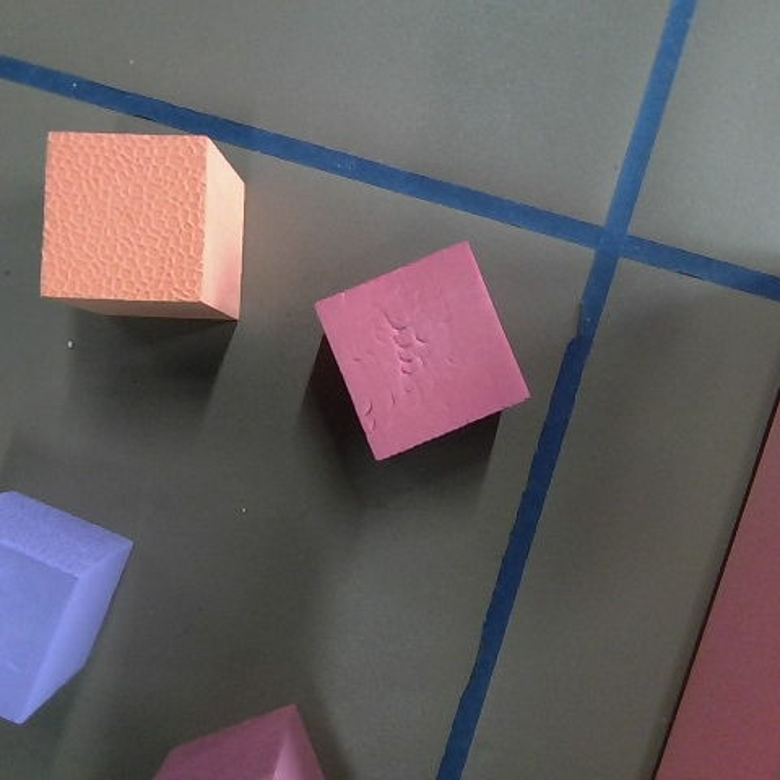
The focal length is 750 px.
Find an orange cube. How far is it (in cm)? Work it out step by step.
Pixel: (142, 210)
Endpoints: (45, 221), (241, 229)
Apparent size = sqrt((241 - 45)**2 + (229 - 221)**2) = 196 px
True size ~ 7.6 cm
Depth = focal length * true size / apparent size = 750 * 7.6 / 196 = 29.1 cm
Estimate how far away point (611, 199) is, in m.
0.322
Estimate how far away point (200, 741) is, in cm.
32.6
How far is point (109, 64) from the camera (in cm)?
33.1
